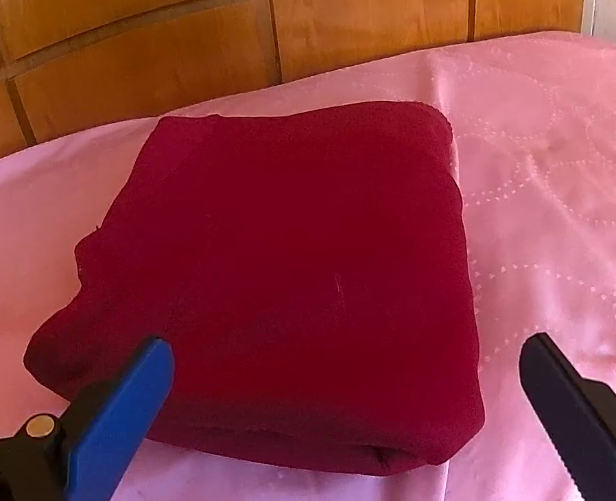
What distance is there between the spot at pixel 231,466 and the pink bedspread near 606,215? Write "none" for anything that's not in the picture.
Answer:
roughly 31.9 centimeters
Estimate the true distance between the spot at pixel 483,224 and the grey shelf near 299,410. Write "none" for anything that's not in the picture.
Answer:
none
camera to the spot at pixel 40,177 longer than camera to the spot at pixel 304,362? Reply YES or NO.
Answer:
YES
